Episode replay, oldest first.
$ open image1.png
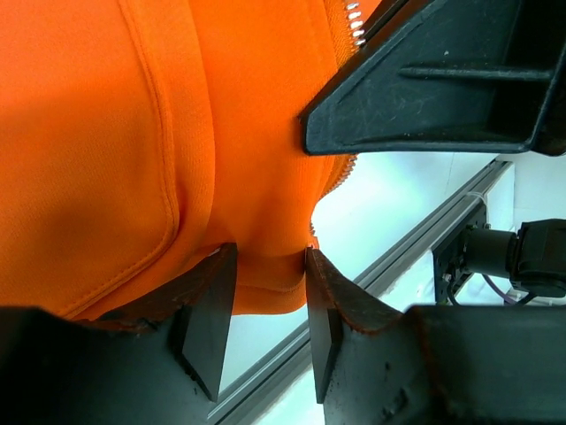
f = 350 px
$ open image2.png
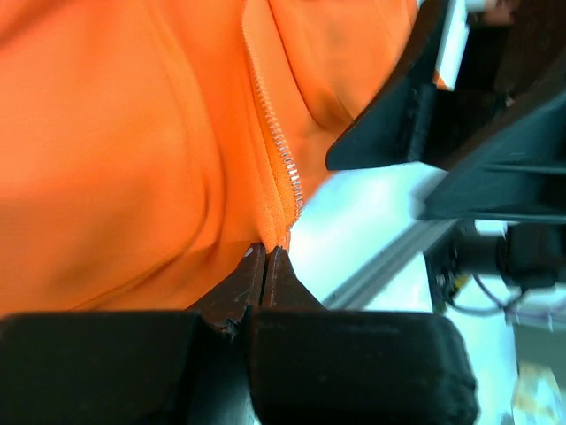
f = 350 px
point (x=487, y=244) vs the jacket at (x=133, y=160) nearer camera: The jacket at (x=133, y=160).
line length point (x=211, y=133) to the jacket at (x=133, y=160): 5.2 centimetres.
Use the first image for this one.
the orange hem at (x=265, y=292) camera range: 15.2 centimetres.
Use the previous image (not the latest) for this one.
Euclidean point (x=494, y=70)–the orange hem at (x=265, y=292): 11.7 centimetres.
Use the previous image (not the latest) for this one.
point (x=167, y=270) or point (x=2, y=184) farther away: Point (x=167, y=270).
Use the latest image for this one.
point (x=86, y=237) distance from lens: 16.0 centimetres.
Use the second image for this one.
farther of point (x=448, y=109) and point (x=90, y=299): Point (x=448, y=109).
